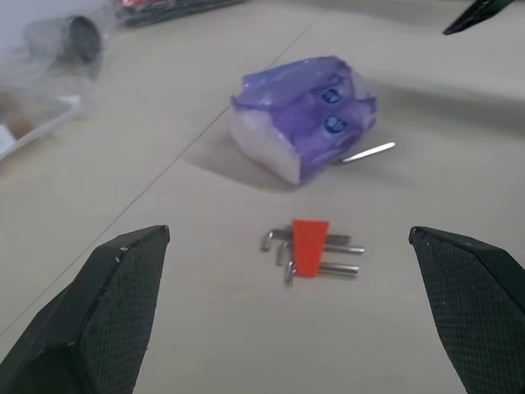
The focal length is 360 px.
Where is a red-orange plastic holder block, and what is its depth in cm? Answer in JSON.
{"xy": [309, 233], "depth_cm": 27.4}
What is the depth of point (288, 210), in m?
0.30
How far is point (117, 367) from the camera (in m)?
0.07
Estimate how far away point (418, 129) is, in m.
0.36
